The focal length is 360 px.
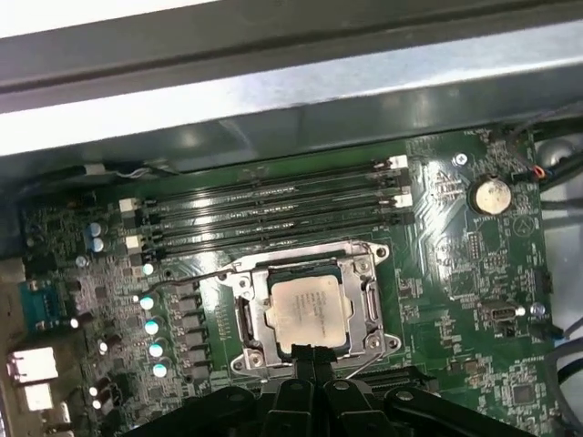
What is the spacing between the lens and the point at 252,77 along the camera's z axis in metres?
0.060

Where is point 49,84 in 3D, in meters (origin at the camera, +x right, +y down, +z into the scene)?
(-0.041, -0.024, 0.061)

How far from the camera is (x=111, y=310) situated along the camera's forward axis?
0.220 meters

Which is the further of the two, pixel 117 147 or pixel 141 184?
pixel 141 184

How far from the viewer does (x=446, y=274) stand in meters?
0.215

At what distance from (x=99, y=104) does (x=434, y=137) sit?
191mm

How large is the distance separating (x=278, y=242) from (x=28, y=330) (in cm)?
15.5

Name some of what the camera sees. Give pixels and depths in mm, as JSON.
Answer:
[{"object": "motherboard", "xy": [455, 274], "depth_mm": 215}, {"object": "cpu", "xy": [309, 312], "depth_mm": 210}]

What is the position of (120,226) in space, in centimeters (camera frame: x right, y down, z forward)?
(-10.3, 0.2, 21.6)

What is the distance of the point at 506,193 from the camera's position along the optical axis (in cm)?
20.5

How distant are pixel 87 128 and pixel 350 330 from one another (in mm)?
183

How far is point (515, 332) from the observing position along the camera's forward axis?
8.28 inches

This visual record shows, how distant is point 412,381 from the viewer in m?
0.212

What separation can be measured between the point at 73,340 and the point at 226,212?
0.118 metres

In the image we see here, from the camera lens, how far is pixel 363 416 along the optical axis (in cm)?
9.5

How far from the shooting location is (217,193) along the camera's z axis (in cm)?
21.3

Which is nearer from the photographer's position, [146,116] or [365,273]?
[146,116]

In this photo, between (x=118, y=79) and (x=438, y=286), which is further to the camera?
(x=438, y=286)
